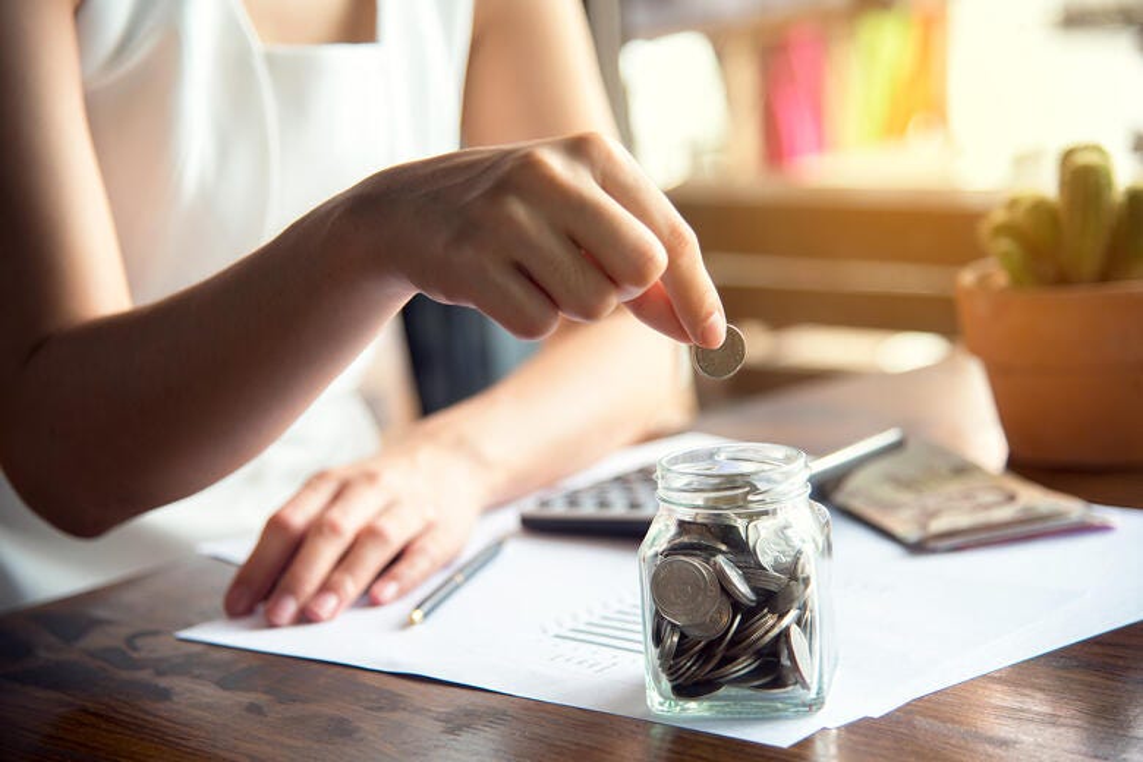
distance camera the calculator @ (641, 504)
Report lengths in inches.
That's 38 inches.
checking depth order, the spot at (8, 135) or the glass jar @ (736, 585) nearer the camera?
I'd say the glass jar @ (736, 585).
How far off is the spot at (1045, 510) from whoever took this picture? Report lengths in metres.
It's 0.93 metres away.
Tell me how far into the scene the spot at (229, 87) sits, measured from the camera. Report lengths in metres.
The depth is 1.09 metres.
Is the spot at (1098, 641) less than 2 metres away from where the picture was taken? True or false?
True
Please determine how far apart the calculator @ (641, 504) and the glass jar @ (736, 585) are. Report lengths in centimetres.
About 22 centimetres.
